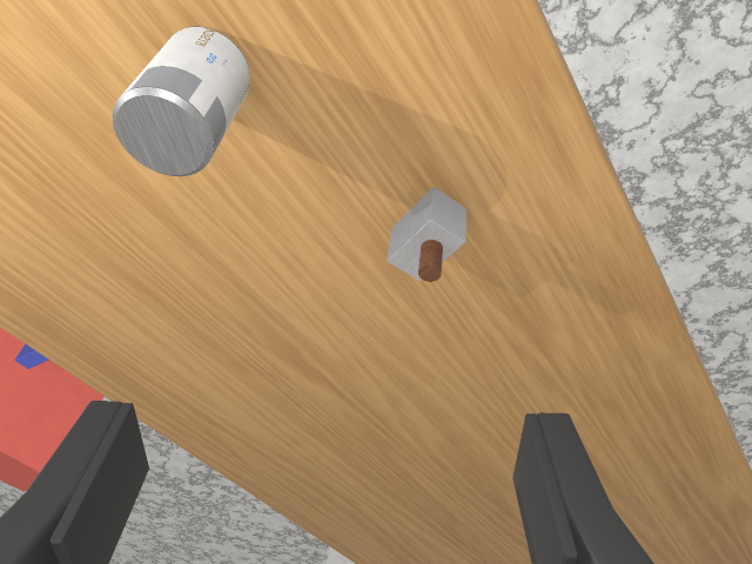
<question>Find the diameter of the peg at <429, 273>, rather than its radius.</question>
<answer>Approximately 2.1 centimetres.</answer>
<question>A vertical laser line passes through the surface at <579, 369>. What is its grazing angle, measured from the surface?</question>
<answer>Approximately 90°.</answer>
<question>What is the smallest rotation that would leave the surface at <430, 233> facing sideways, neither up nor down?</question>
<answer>Approximately 89°.</answer>
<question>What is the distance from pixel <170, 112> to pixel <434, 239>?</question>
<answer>Approximately 24.9 centimetres.</answer>
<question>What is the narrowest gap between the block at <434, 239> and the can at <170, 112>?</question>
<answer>Approximately 18.6 centimetres.</answer>
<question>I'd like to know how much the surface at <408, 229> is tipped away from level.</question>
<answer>Approximately 90°.</answer>
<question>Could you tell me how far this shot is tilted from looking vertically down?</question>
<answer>Approximately 46°.</answer>
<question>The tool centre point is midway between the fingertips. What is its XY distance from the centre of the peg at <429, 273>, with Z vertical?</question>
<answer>Approximately 24.4 centimetres.</answer>
